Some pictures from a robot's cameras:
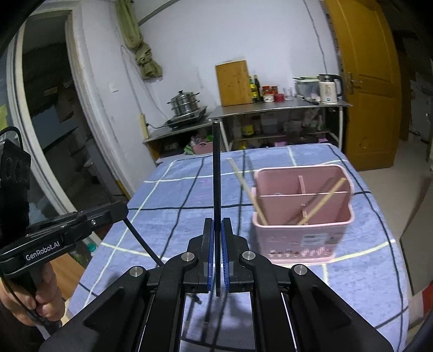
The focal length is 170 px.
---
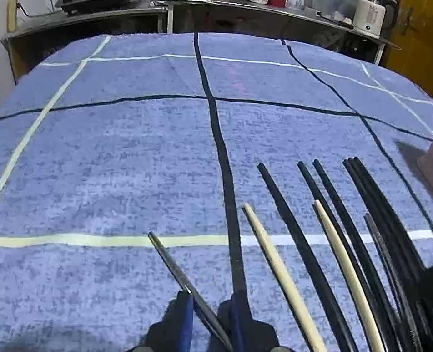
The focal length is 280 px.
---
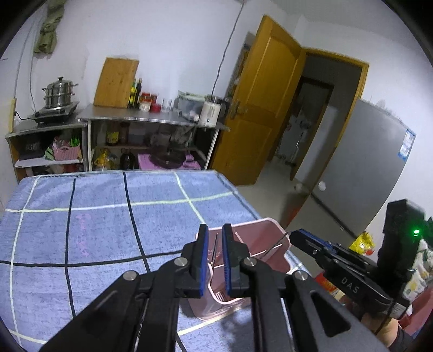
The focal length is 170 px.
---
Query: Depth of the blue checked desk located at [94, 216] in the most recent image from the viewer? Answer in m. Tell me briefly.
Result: Depth: 0.307 m.
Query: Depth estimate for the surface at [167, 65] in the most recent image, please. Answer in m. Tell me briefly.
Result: Roughly 1.157 m.
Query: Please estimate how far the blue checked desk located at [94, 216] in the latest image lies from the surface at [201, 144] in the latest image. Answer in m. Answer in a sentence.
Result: They're about 1.412 m apart.
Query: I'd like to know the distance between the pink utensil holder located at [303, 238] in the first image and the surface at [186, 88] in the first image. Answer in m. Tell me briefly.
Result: Roughly 1.753 m.
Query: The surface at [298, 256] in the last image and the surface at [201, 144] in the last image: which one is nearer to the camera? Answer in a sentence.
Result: The surface at [298, 256] in the last image is closer to the camera.
